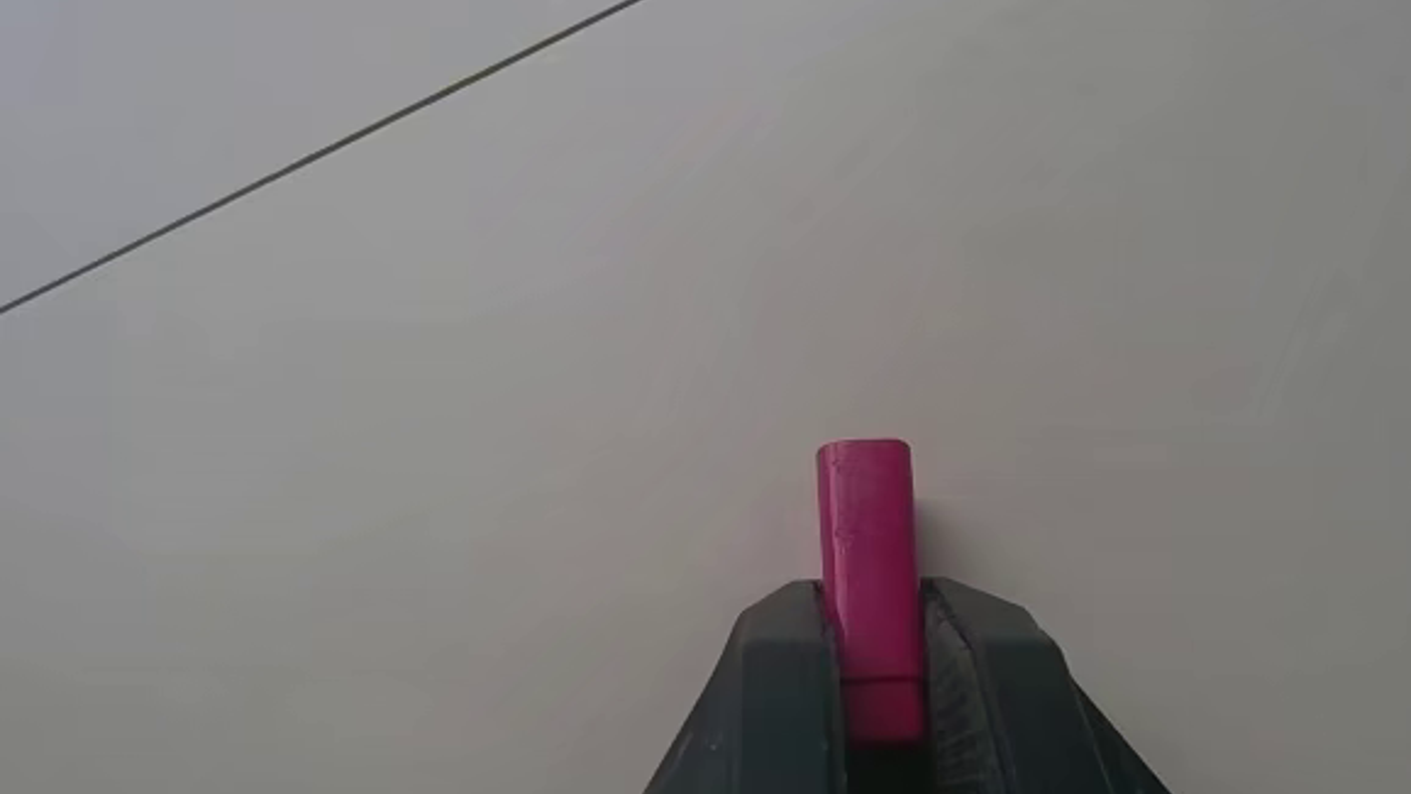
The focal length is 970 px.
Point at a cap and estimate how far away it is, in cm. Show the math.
Position in the image: (872, 548)
Edges: (862, 441), (881, 744)
Apparent span = sqrt((881 - 862)**2 + (744 - 441)**2) = 304 px
Physical span ~ 3.1 cm
Distance = focal length * physical span / apparent span = 970 * 3.1 / 304 = 9.9 cm
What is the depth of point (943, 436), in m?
0.111
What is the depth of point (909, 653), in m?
0.091
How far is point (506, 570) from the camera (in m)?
0.110
